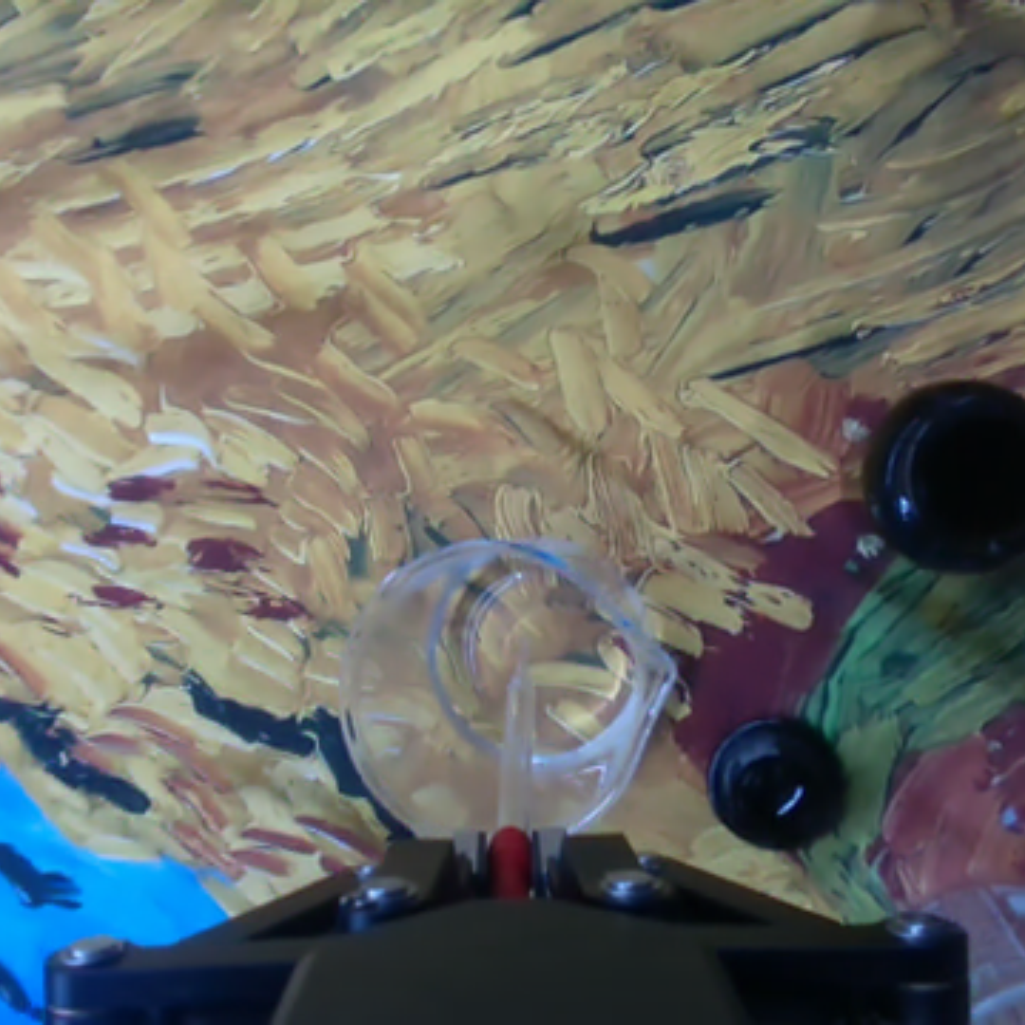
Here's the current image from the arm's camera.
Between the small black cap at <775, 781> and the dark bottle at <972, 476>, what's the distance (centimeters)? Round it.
~13 cm.
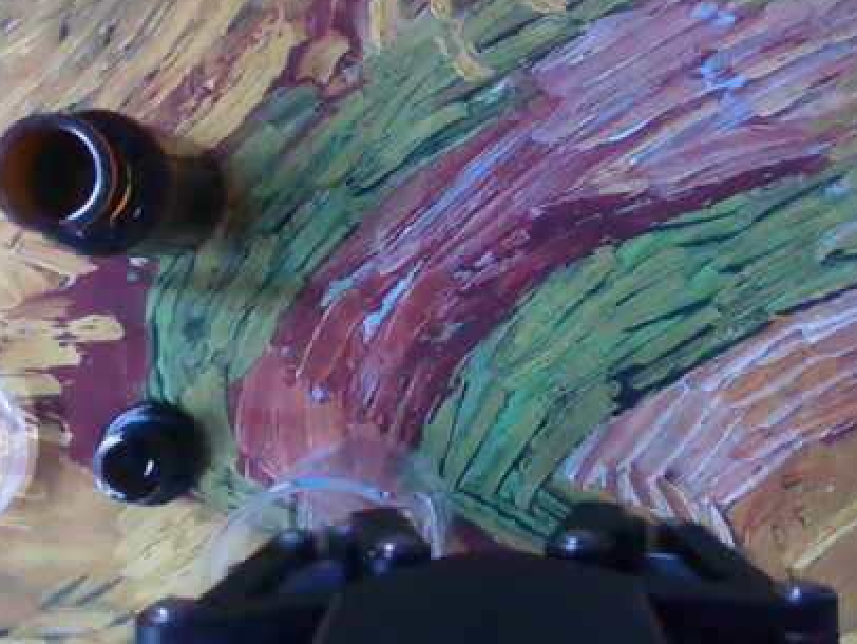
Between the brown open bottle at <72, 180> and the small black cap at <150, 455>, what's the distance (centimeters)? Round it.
~13 cm.
